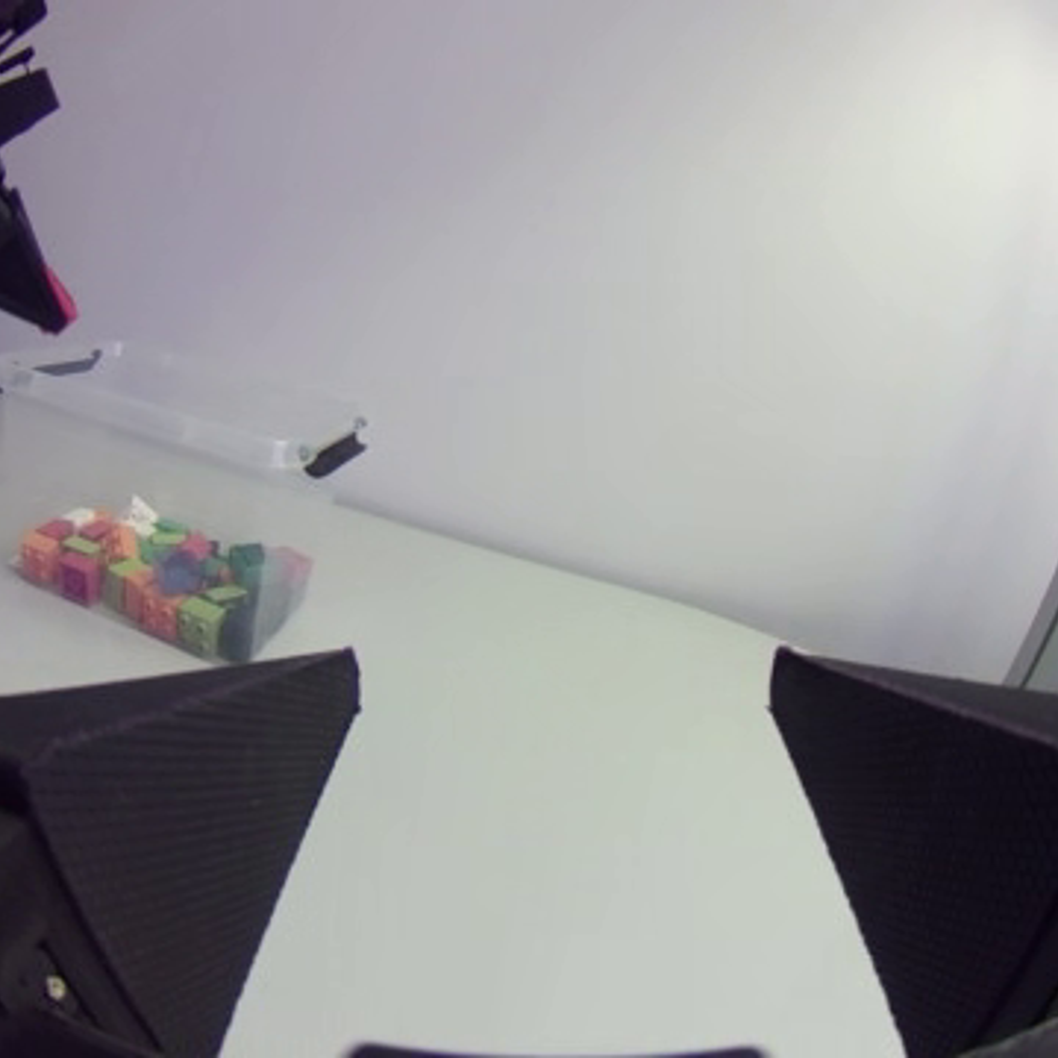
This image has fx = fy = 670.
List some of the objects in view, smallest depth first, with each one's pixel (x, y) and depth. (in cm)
1. colorful toy block: [177, 571], 39.7 cm
2. colorful toy block: [39, 556], 39.9 cm
3. colorful toy block: [80, 574], 40.2 cm
4. colorful toy block: [201, 621], 40.9 cm
5. colorful toy block: [160, 615], 41.0 cm

